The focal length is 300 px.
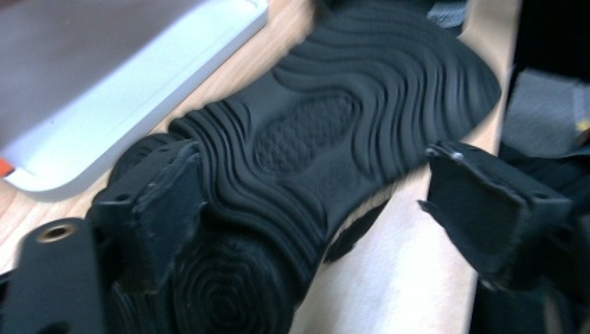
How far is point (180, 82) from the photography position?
21.3 cm

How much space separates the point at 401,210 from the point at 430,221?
0.018m

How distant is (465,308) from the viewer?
0.493ft

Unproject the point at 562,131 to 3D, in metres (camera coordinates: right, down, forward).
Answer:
(0.976, -0.131, 1.093)

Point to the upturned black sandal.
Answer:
(327,131)

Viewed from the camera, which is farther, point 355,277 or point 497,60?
point 497,60

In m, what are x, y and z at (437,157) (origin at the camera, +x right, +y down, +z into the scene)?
(0.044, -0.003, 0.093)

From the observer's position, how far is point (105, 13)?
255 millimetres

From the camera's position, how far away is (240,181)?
10.7cm

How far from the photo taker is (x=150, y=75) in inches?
8.51

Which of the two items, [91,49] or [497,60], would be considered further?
[497,60]

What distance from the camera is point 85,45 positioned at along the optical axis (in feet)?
0.755

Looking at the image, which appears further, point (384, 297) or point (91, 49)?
point (91, 49)

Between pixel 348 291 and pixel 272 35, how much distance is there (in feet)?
0.727

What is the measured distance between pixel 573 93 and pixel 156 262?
5.437 feet

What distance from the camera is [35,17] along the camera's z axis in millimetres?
245

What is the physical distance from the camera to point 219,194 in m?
0.104
